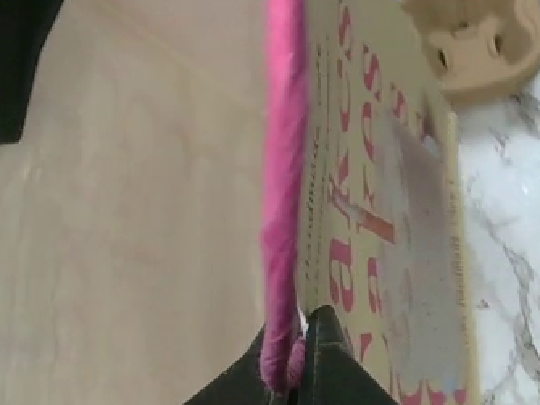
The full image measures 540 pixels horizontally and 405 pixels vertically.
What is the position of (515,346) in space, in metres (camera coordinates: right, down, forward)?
(0.177, 0.103, 0.435)

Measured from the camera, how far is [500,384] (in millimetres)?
430

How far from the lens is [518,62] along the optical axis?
1.508 feet

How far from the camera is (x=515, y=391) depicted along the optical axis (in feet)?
1.40

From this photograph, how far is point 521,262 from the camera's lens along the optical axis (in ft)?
1.48

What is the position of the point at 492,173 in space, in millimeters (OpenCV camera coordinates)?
(174, -23, 481)

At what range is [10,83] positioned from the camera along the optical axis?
0.18 metres

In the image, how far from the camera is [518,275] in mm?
450

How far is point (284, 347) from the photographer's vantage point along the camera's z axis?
0.357 ft

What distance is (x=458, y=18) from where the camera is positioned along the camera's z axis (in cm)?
49.7

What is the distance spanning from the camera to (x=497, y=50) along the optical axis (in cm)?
48.5
